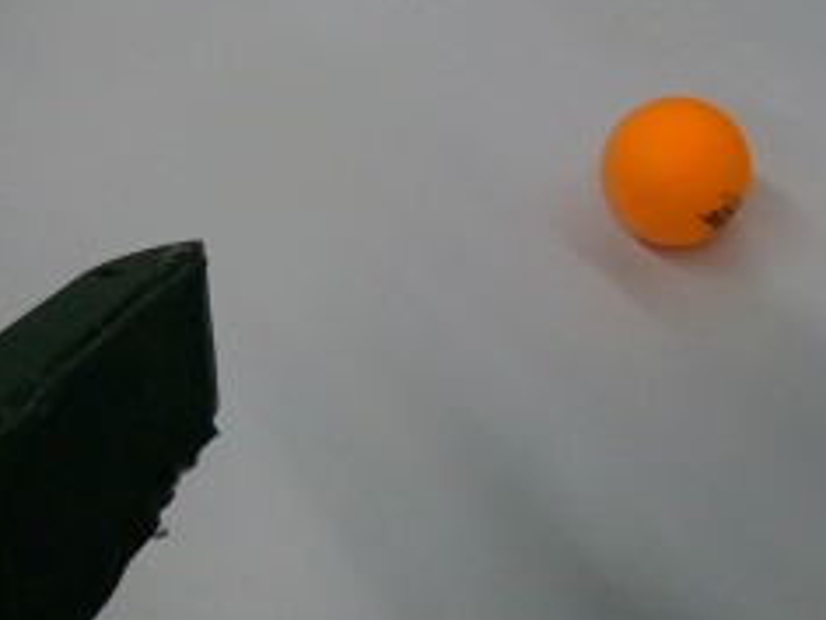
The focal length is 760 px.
**Question:** Determine the physical width of the orange ball.
**Answer:** The real width of the orange ball is roughly 3.9 cm.

